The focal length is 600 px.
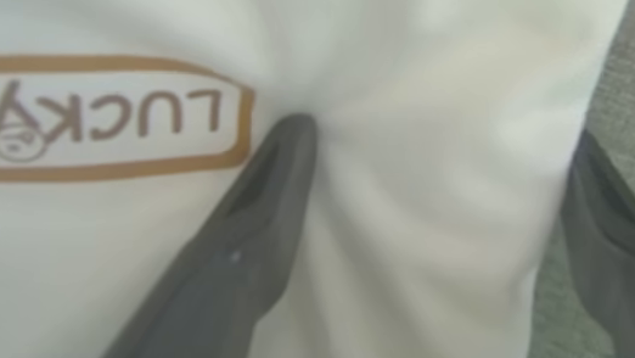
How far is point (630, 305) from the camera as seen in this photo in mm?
74

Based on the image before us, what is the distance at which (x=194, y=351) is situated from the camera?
0.248ft

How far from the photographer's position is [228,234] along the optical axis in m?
0.09

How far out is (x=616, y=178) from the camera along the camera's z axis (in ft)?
0.28
